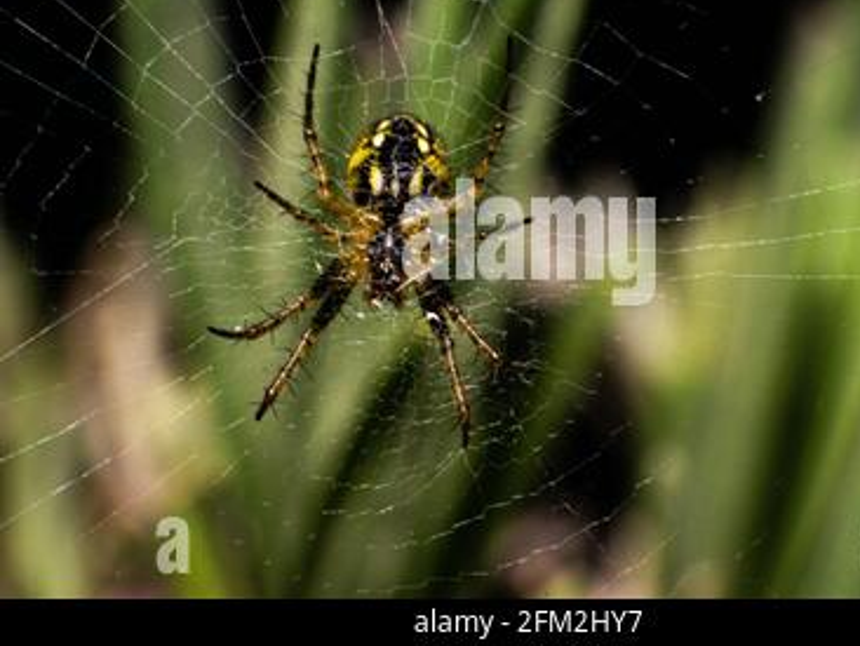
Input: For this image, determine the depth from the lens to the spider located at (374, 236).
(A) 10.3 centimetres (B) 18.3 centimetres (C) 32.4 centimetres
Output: A
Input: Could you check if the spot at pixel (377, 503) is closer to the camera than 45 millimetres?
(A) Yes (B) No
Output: B
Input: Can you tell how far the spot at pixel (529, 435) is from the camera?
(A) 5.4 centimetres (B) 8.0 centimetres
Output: B
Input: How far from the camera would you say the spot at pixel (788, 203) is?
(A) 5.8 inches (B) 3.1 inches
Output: B
